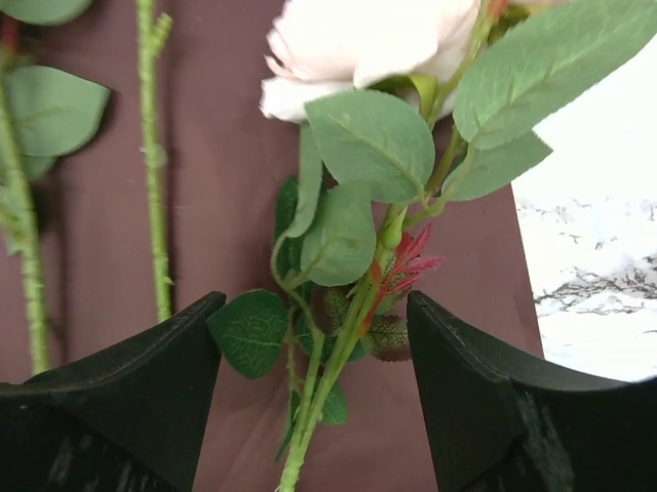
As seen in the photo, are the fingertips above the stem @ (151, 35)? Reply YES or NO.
NO.
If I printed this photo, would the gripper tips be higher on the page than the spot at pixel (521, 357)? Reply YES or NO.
YES.
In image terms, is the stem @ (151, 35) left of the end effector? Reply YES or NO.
YES.
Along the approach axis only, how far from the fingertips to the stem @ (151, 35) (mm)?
Approx. 75 millimetres.
